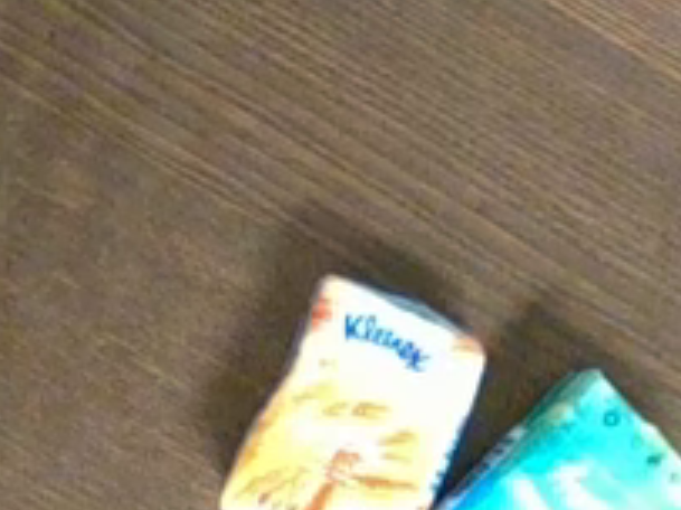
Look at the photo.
Q: I need to know: is the orange tissue pack @ (350, 431) over 200 mm from the camera? Answer in JSON.
A: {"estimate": true}
Q: how far is the surface at (421, 404) from the surface at (394, 162) in real life
(in mm) Answer in JSON.
A: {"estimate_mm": 76}
Q: Tell me the distance between the camera and the surface at (21, 360). (in mm) Answer in JSON.
A: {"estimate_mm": 318}
Q: In this picture, how far from the camera is the surface at (367, 139) in mm? Answer in JSON.
A: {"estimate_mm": 340}
Q: How far into the scene is the surface at (421, 404), counting from the camera in mm? Answer in JSON.
A: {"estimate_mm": 312}
Q: depth of the surface at (394, 162)
(in mm) Answer in JSON.
A: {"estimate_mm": 340}
Q: How far is the surface at (397, 192) from where the picture was taken in mm? Answer in JSON.
A: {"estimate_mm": 340}
